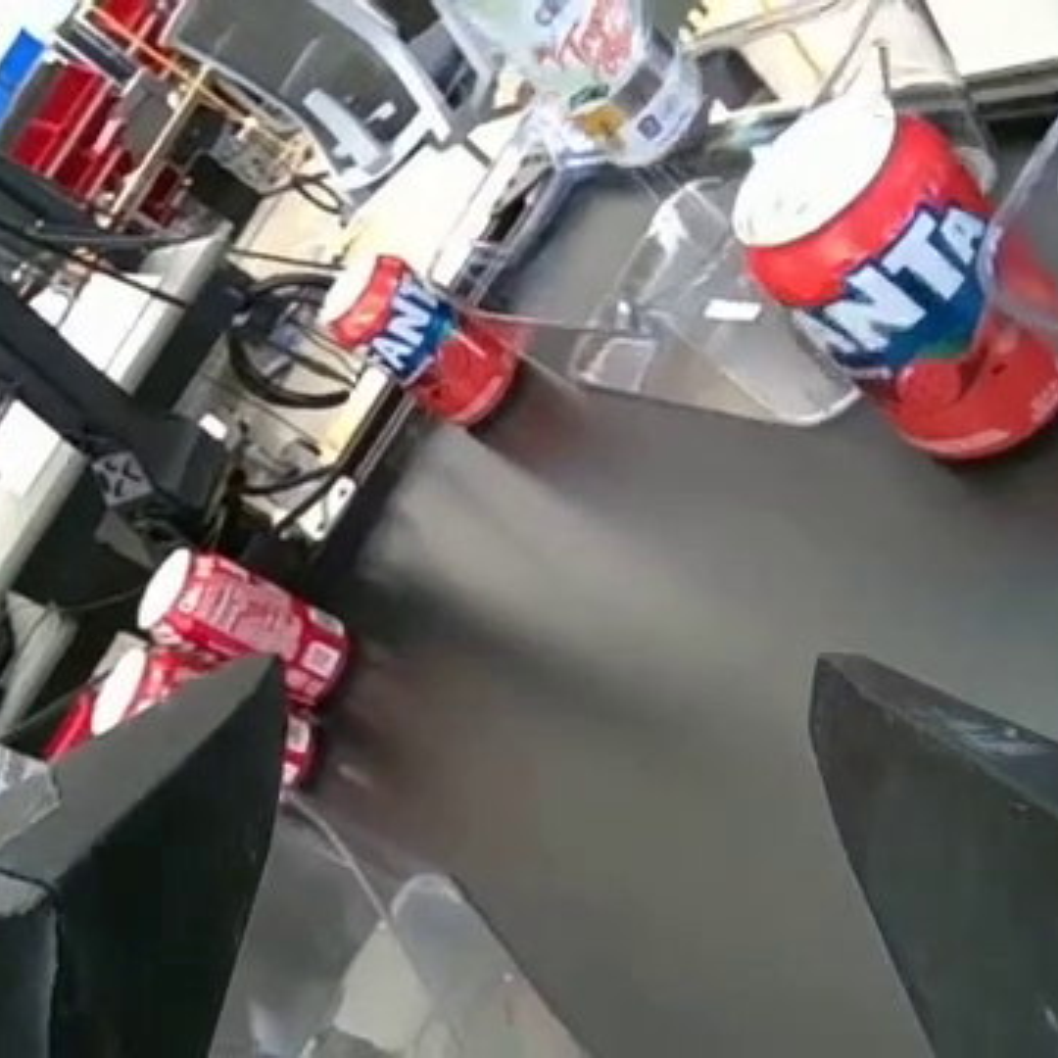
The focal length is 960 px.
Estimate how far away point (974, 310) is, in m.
0.290
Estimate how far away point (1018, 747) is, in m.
0.081
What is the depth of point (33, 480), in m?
1.044
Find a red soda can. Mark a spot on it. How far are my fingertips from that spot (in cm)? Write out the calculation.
Where the fingertips would meet: pixel (552, 702), depth ≈ 10.9 cm
Red soda can: pixel (427, 339), depth ≈ 59.4 cm
Forward = object depth - fingertip depth = 59.4 - 10.9 = 48.5 cm
Right of the fingertips ≈ -3.1 cm
Down from the fingertips ≈ -14.3 cm
Straight-line distance = √(forward² + right² + down²) = √(48.5² + (-3.1)² + (-14.3)²) = 50.7 cm
